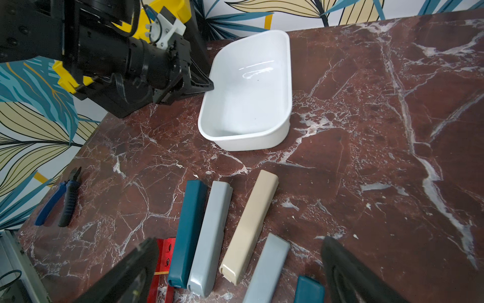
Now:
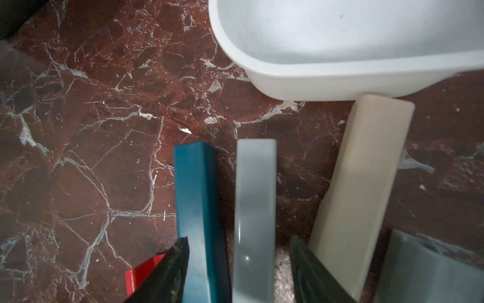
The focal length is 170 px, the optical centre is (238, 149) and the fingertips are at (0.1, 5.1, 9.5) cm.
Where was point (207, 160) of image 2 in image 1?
[199, 190]
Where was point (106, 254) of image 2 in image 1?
[139, 236]
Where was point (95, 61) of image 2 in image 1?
[162, 135]
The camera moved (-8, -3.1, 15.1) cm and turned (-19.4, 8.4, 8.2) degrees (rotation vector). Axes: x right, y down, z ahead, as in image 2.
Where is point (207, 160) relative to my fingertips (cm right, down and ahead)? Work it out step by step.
In image 1: (199, 190)
Lens distortion: small
Without the rotation = (199, 190) rotated by (19.4, -8.4, -8.2) degrees = (175, 139)
Parallax in x = 175 − 207 = -32 px
Pixels from centre = 175 − 238 = -63 px
Depth = (focal length × move right − pixels from centre × move ahead) / parallax = (170 × (-8) − (-63) × 15.1) / (-32) = (-1360 − (-951.3)) / (-32) = -408.7 / (-32) = 12.8 cm
Right of the camera = (x − centre x) × depth / focal length = (207 − 238) × 12.8 / 170 = -2.3 cm
Down from the camera = (y − centre y) × depth / focal length = (160 − 149) × 12.8 / 170 = 0.8 cm
Offset = (right, down, depth) − fingertips = (-2.3, 0.8, 12.8) − (0.1, 5.1, 9.5) = (-2.4, -4.3, 3.3) cm
Between the fingers? no
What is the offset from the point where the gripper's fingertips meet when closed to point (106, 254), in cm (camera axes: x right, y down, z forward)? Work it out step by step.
In image 1: (139, 236)
Lens distortion: small
Without the rotation = (139, 236) rotated by (19.4, -8.4, -8.2) degrees = (127, 191)
Parallax in y = 191 − 254 = -63 px
Pixels from centre = 191 − 149 = 42 px
Depth = (focal length × move down − pixels from centre × move ahead) / parallax = (170 × (-3.1) − 42 × 15.1) / (-63) = (-527 − 634.2) / (-63) = -1161.2 / (-63) = 18.4 cm
Right of the camera ≈ -14.3 cm
Down from the camera ≈ 10.6 cm
Offset = (right, down, depth) − fingertips = (-14.3, 10.6, 18.4) − (0.1, 5.1, 9.5) = (-14.4, 5.5, 8.9) cm
Between the fingers? no
